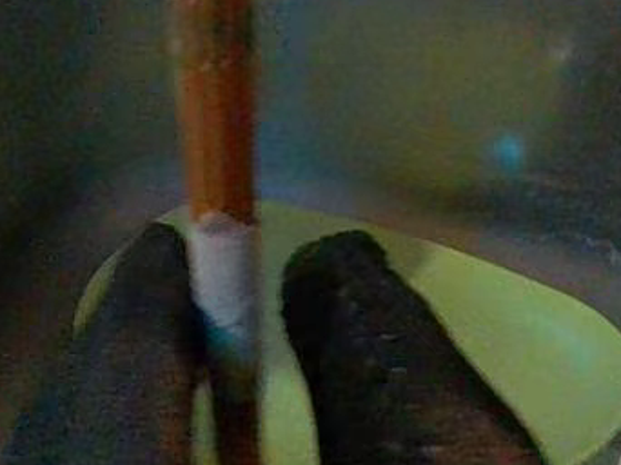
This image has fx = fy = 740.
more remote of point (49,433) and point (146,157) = point (146,157)
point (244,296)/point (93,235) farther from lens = point (93,235)
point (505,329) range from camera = 32cm
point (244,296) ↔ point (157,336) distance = 1cm
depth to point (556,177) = 38cm
